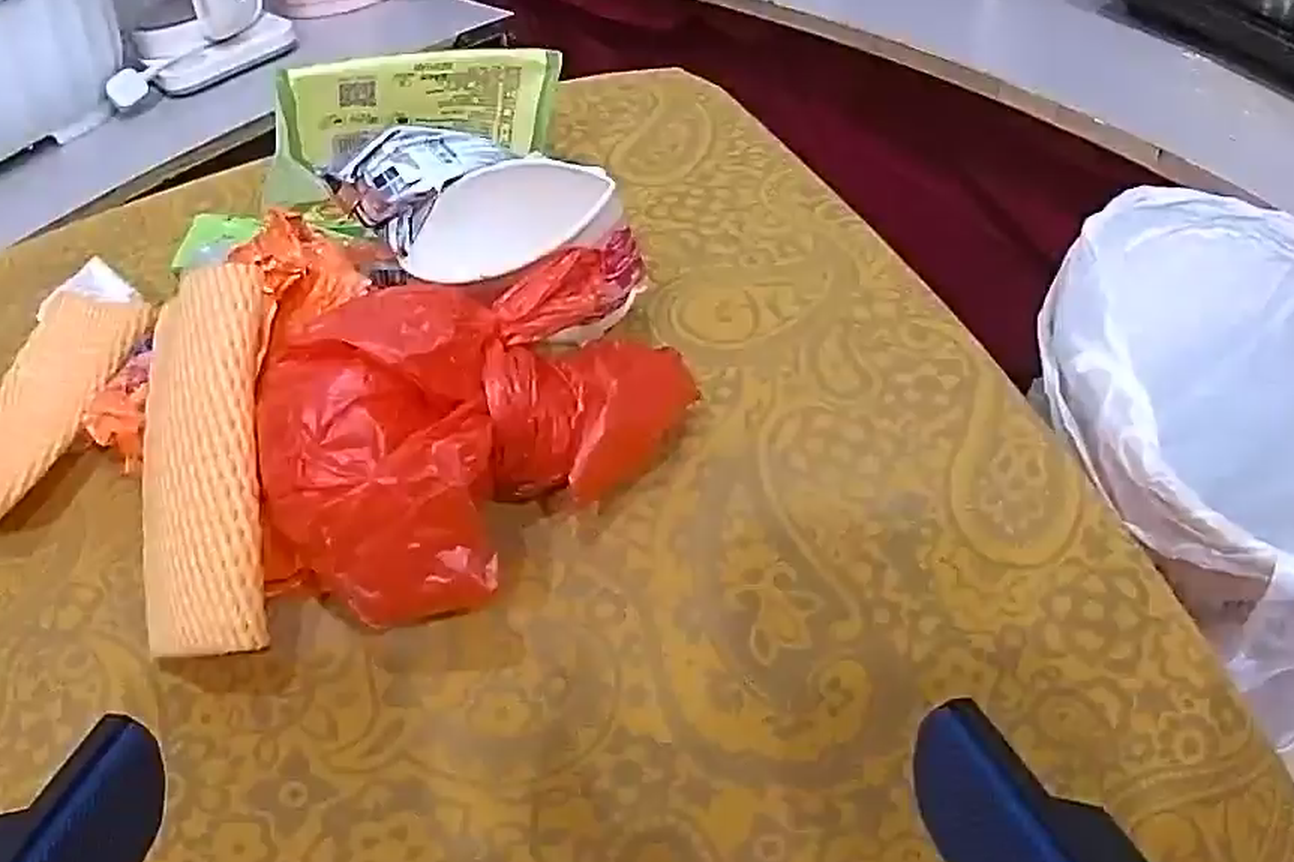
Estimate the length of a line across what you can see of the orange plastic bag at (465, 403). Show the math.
Physical size: about 15.1 cm
Endpoints: (284, 556), (611, 281)
Size in the image = sqrt((611 - 284)^2 + (556 - 281)^2) = 427 px
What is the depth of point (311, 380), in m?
0.287
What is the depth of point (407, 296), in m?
0.296
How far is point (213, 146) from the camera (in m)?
0.702
